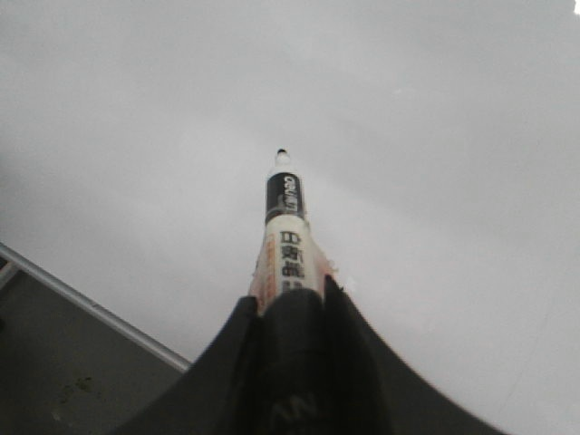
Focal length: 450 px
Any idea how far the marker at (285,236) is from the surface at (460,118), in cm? About 15.6 centimeters.
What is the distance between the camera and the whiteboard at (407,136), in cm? About 26.4 centimeters.
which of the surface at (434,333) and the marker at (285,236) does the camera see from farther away The surface at (434,333).
